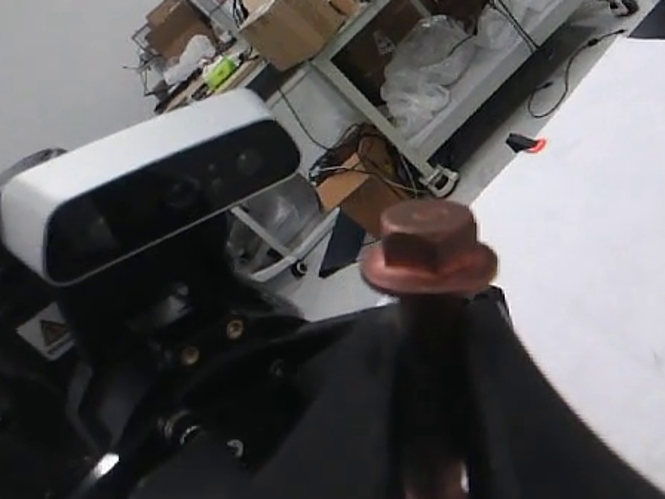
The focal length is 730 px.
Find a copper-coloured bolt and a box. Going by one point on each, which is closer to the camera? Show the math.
Copper-coloured bolt: pixel (428, 253), depth: about 9.6 cm
Box: pixel (296, 23), depth: about 222.4 cm
Depths: 9.6 < 222.4
Answer: copper-coloured bolt
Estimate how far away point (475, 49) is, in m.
2.555
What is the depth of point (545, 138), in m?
0.750
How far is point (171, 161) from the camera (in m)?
0.188
